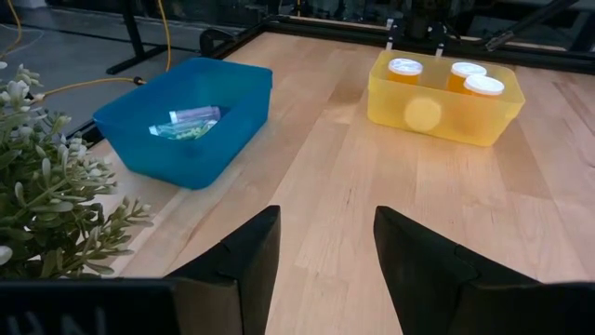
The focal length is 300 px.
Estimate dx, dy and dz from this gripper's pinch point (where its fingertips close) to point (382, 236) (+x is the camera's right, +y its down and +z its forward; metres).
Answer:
(0.016, 0.002, -0.013)

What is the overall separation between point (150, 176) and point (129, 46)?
11.695ft

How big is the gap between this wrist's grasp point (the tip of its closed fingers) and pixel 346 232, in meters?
0.177

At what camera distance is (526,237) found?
11.04 inches

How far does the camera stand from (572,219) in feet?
0.985

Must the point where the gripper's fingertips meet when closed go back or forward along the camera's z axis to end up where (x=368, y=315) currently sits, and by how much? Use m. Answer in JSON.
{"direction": "forward", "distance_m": 0.112}

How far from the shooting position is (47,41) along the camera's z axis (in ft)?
10.530

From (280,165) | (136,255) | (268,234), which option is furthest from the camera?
(280,165)

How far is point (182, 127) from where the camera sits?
37.3 centimetres

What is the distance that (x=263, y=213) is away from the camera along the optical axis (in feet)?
0.327

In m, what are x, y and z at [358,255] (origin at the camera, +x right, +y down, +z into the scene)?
(0.051, 0.074, 0.261)

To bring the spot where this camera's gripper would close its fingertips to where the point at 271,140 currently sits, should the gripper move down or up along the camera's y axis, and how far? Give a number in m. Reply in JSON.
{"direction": "up", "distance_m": 0.057}

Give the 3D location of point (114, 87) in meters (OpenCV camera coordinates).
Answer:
(-1.514, -0.674, 2.437)

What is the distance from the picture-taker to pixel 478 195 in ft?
1.057

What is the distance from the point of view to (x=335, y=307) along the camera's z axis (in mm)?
226

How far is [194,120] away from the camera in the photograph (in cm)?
38.0

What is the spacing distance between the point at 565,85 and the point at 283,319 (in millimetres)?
674

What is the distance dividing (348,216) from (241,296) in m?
0.239

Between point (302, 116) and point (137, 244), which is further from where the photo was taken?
point (302, 116)

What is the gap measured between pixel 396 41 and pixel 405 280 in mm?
691

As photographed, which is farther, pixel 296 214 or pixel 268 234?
pixel 296 214

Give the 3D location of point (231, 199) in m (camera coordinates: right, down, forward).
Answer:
(-0.070, 0.030, 0.309)

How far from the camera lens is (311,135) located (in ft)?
1.328

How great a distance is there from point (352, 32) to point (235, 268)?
76.2 centimetres

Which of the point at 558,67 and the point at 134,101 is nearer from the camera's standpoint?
the point at 134,101

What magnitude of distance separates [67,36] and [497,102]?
4398mm

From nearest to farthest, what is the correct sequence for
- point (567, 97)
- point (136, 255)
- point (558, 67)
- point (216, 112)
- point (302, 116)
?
point (136, 255)
point (216, 112)
point (302, 116)
point (567, 97)
point (558, 67)
